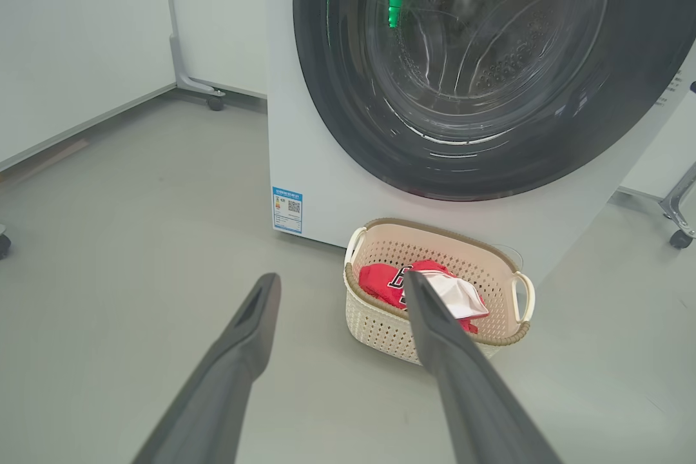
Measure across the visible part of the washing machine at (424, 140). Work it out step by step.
Physical span ≈ 56.6 cm
Edge pixels: (269, 140), (651, 140)
Span in the image = 651 − 269 = 382 px
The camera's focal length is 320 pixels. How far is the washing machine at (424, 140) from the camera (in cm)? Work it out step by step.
Distance from the camera = focal length × physical span / span in the image = 320 × 56.6 / 382 = 47.4 cm
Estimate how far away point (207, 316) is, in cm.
53.7
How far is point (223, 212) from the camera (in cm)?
74.6
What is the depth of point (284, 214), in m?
0.653
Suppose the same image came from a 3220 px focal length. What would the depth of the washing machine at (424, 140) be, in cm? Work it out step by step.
Distance from the camera = focal length × physical span / span in the image = 3220 × 56.6 / 382 = 477.1 cm
